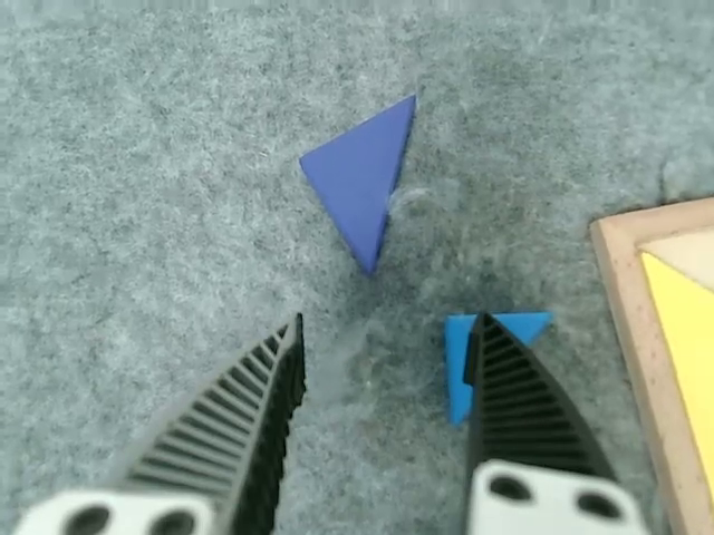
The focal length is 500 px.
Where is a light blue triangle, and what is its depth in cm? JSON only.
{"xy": [527, 326], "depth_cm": 16.0}
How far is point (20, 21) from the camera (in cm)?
19.8
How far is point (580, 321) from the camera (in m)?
0.170
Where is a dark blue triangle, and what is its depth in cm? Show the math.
Location: (353, 172)
Opposite edges: (300, 162), (394, 185)
Size in pixels = √((394 - 300)² + (185 - 162)²) = 97 px
Real size ≈ 3.3 cm
Depth = focal length × real size / size in pixels = 500 × 3.3 / 97 = 17.0 cm
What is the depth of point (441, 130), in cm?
18.5
